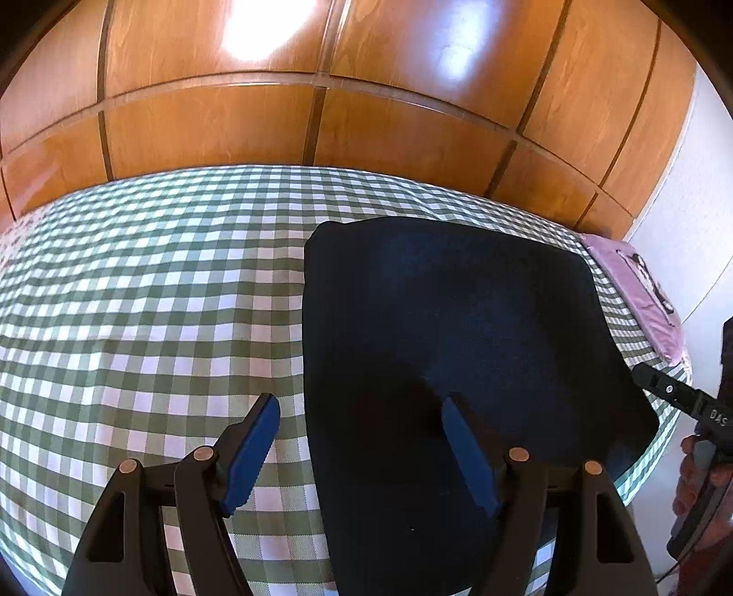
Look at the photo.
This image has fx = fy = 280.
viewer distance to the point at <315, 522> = 117 mm
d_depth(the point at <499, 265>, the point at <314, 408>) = 48 mm
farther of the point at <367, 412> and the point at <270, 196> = the point at <270, 196>
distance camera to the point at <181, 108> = 267 mm
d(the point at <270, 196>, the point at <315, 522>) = 317 mm
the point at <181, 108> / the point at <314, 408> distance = 456 mm
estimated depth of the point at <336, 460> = 125 mm
